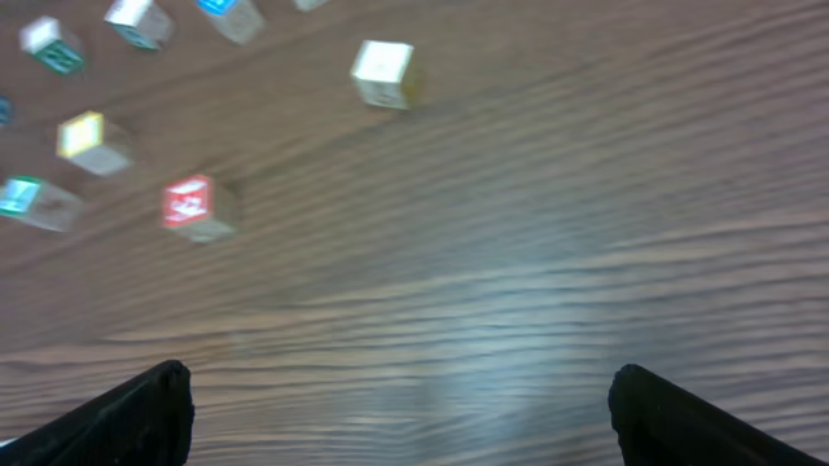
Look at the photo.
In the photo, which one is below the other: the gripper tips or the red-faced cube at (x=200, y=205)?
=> the gripper tips
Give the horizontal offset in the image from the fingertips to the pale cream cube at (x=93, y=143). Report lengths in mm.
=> left: 230 mm
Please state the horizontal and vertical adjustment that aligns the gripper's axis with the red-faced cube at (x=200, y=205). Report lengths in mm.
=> left: 129 mm, down: 20 mm
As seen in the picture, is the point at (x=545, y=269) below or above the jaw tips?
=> above
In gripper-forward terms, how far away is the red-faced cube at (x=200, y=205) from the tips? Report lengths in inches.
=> 6.5 in
